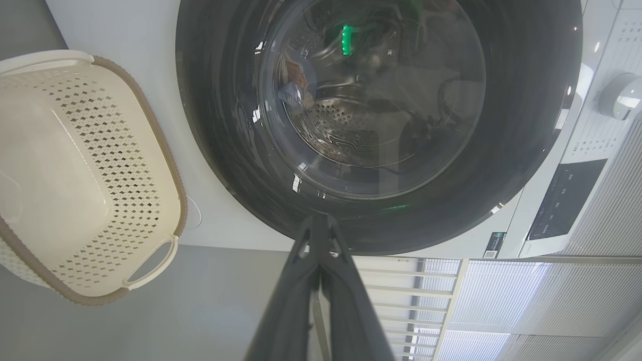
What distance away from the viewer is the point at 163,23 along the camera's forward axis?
1.083 feet

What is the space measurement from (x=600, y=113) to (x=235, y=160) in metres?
0.477

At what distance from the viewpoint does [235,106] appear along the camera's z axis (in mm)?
348

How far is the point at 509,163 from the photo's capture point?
0.315 m

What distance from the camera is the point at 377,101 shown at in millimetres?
361

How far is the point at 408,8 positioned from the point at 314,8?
114 mm

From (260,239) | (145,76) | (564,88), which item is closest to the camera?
(564,88)

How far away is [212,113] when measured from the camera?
1.143 feet

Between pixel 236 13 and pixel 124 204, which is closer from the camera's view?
pixel 236 13

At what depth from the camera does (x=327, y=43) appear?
1.101 feet

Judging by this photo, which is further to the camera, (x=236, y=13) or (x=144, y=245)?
(x=144, y=245)

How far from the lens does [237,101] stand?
1.139 ft

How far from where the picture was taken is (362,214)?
1.340 feet

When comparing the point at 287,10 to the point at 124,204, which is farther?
the point at 124,204

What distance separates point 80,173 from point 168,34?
276 millimetres

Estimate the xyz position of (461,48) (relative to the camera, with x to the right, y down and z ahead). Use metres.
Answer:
(0.172, -0.162, 0.305)

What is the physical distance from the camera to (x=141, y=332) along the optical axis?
52.1cm

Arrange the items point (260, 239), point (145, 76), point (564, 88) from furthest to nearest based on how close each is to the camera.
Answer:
point (260, 239) > point (145, 76) > point (564, 88)

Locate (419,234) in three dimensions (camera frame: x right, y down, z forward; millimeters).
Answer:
(151, 84, 396)

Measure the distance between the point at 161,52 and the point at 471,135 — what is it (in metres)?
0.435

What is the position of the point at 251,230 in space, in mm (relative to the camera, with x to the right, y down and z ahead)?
(-132, 97, 501)

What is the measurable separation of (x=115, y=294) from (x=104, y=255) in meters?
0.092

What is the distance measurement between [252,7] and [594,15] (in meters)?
0.366
